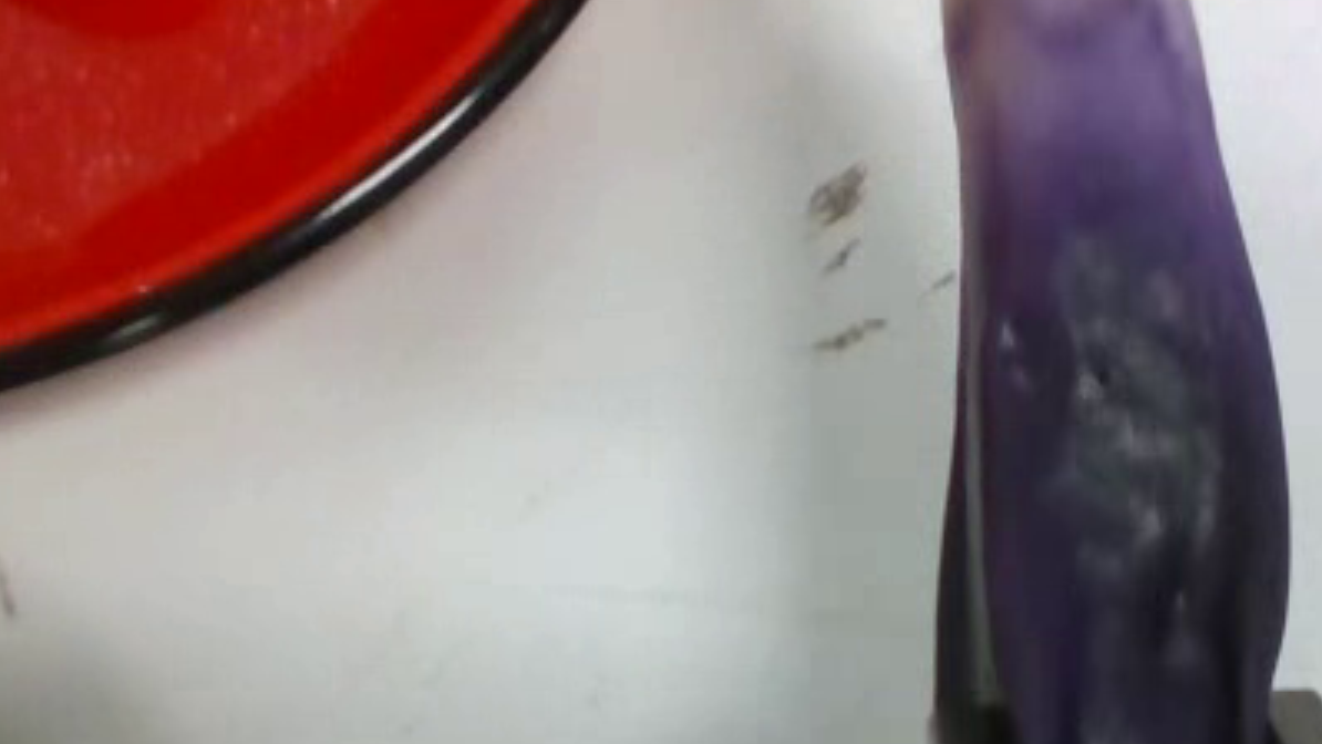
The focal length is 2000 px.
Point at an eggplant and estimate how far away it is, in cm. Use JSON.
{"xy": [1117, 526], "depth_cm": 17.1}
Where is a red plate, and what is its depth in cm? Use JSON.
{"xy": [38, 137], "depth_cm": 26.5}
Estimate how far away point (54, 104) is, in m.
0.266
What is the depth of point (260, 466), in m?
0.262
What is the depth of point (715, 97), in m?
0.275
